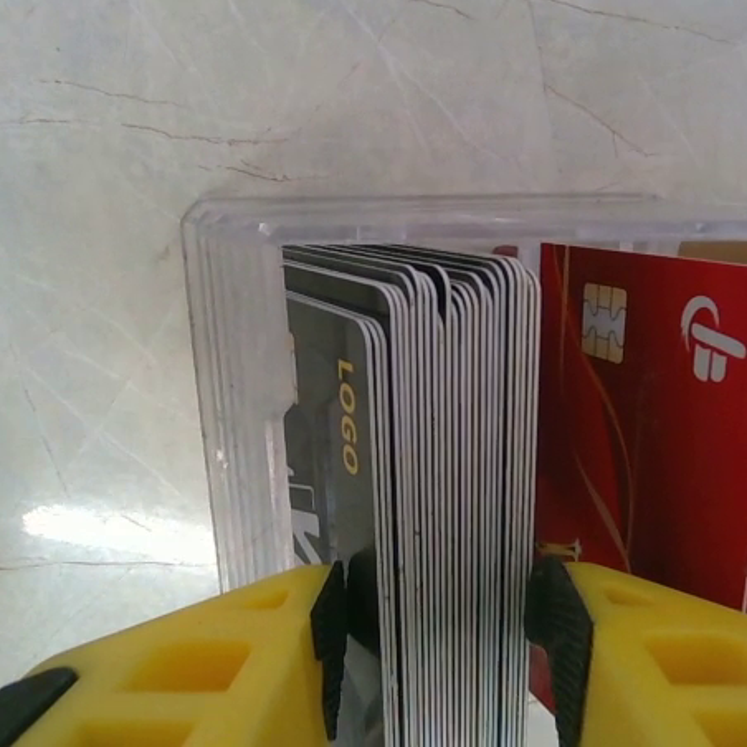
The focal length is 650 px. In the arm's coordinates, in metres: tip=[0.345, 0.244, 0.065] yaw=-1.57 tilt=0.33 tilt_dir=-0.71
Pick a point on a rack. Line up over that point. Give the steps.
Rack: pixel (237, 384)
Spot straight below the gripper: (445, 597)
Error right in the picture ≈ -0.032 m
Error up in the picture ≈ 0.020 m
Picture right, in the arm's axes = (cos(yaw), sin(yaw)) = (cos(-1.57), sin(-1.57)) = (0.001, -1.000)
Picture up, in the arm's axes = (-sin(yaw), cos(yaw)) = (1.000, 0.001)
Move = error right · picture right + error up · picture up = -0.032 · (0.001, -1.000) + 0.020 · (1.000, 0.001) = (0.020, 0.032) m
Target = tip + move = (0.345, 0.244) + (0.020, 0.032) = (0.365, 0.276) m
Distance to move = √(0.020² + 0.032²) = 0.038 m
Lined up to begin with (within 0.02 m)? 0.038 ≥ 0.02, so no
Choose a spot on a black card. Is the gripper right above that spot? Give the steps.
Black card: pixel (329, 452)
Spot straight below the gripper: (445, 597)
Error right in the picture ≈ -0.015 m
Error up in the picture ≈ 0.021 m
Picture right, in the arm's axes = (cos(yaw), sin(yaw)) = (cos(-1.57), sin(-1.57)) = (0.001, -1.000)
Picture up, in the arm's axes = (-sin(yaw), cos(yaw)) = (1.000, 0.001)
Move = error right · picture right + error up · picture up = -0.015 · (0.001, -1.000) + 0.021 · (1.000, 0.001) = (0.021, 0.015) m
Target = tip + move = (0.345, 0.244) + (0.021, 0.015) = (0.366, 0.259) m
Distance to move = √(0.021² + 0.015²) = 0.026 m
Lined up (within 0.02 m)? 0.026 ≥ 0.02, so no
